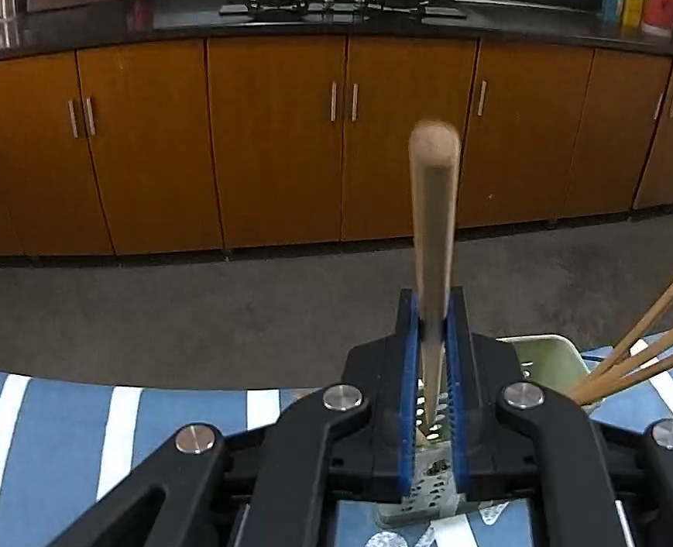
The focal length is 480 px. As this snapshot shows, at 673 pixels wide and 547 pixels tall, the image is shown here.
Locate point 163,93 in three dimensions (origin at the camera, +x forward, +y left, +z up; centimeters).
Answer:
(117.0, 48.5, 45.6)

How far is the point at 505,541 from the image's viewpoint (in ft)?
1.01

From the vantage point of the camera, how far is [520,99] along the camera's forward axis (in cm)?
130.9

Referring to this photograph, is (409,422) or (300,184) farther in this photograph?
(300,184)

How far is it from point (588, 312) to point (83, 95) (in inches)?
64.80

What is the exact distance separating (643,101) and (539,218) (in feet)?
1.93

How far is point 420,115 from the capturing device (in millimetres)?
1312

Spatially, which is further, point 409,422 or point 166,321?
point 166,321

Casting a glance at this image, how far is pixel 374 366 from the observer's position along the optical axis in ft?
0.32

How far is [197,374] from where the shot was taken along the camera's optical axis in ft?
4.02

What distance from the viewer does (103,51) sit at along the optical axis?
1.07 meters

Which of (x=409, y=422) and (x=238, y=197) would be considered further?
(x=238, y=197)

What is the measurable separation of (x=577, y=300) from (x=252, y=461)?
5.092 feet

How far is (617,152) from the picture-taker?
148.0 centimetres

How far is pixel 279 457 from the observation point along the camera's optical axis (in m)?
0.07

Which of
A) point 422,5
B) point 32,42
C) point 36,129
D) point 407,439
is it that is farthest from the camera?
point 422,5

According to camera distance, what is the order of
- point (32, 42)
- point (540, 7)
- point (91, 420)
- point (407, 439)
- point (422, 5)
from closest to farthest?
point (407, 439)
point (91, 420)
point (32, 42)
point (422, 5)
point (540, 7)

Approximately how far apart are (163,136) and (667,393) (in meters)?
1.29

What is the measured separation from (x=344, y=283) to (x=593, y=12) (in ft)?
5.16

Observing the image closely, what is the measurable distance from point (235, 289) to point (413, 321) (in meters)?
1.40

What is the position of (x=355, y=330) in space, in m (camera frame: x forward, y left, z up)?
(1.354, -0.049, -0.162)

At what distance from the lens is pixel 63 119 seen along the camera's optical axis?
116.4cm

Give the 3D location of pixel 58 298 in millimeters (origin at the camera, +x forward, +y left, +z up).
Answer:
(1389, 923, -124)
